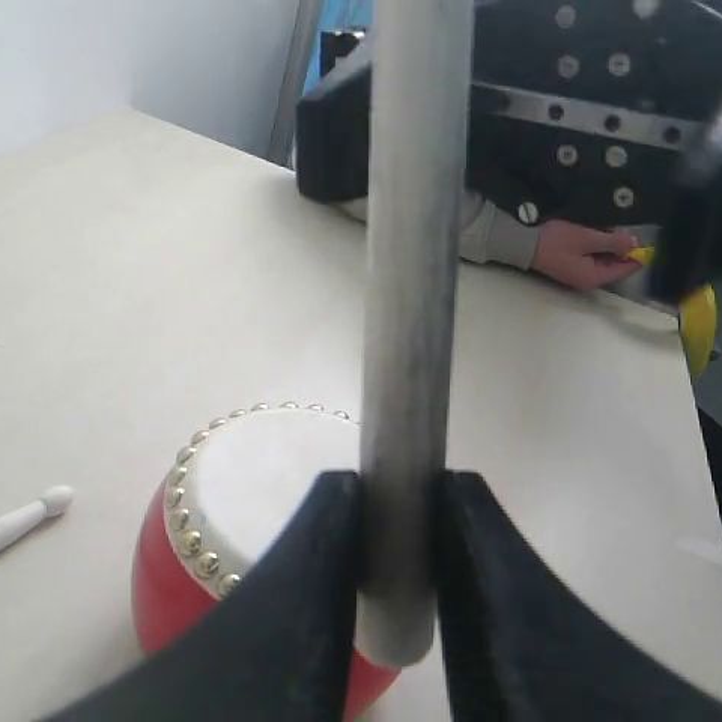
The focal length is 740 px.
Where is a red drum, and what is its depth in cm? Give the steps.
Pixel: (242, 498)
Edges: (133, 591), (320, 406)
Span in the image = √((320 − 133)² + (591 − 406)²) = 263 px
Real span ≈ 11.6 cm
Depth = focal length × real span ÷ span in the image = 740 × 11.6 ÷ 263 = 32.6 cm
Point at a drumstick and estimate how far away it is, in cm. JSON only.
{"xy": [412, 226], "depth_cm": 10.9}
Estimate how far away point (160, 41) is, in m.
0.91
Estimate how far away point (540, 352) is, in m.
0.70
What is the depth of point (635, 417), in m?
0.65
